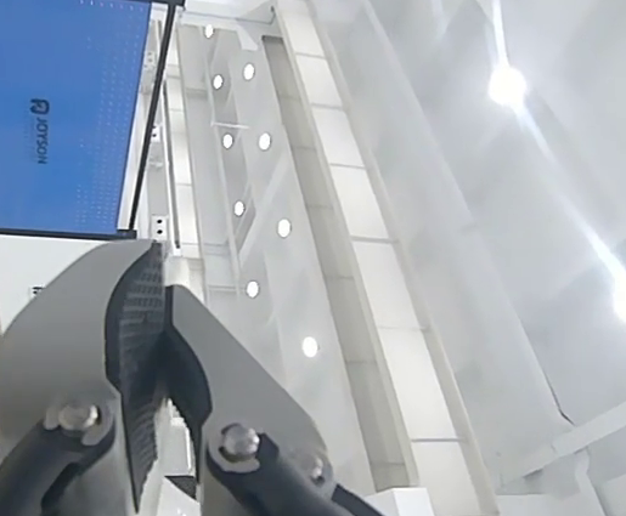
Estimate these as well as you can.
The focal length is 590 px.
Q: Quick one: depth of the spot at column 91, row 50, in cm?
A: 230.9 cm
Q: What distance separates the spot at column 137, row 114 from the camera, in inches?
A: 101.8 in
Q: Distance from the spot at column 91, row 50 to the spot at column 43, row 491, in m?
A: 2.560 m
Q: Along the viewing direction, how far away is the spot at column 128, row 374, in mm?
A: 103 mm
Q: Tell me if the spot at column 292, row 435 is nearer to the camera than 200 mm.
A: Yep
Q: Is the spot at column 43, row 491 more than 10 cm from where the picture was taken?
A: Nope
